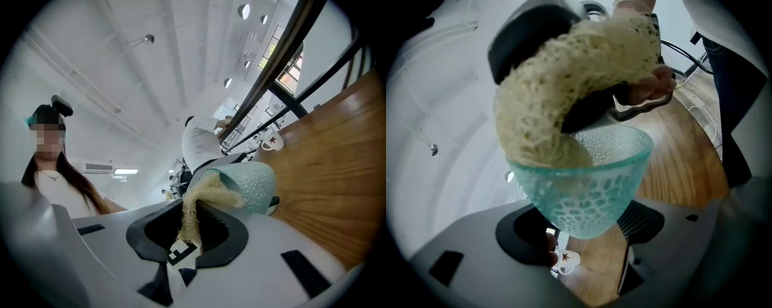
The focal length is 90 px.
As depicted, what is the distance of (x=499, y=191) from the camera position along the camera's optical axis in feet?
10.652

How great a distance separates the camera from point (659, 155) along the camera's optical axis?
7.94 inches

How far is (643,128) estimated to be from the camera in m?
0.295

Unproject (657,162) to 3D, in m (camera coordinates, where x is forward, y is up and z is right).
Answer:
(0.200, -0.028, 0.205)

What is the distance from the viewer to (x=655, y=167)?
7.87 inches

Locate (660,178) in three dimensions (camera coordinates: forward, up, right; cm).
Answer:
(17.5, -6.5, 19.4)

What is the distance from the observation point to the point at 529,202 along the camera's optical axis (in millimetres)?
59

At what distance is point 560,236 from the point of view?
0.432 m

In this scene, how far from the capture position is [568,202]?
0.143ft

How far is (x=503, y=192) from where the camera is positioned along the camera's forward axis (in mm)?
3561

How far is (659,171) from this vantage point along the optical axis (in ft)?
0.603
